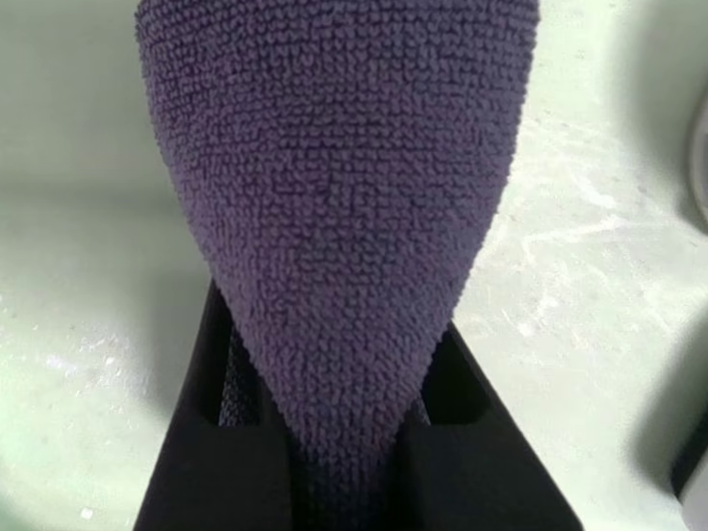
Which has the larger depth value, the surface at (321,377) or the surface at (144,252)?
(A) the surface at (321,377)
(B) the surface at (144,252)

(B)

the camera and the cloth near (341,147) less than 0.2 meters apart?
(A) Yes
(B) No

(A)

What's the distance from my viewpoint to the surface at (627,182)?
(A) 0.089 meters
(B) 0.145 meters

(B)

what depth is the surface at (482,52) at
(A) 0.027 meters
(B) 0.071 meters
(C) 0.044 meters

(B)

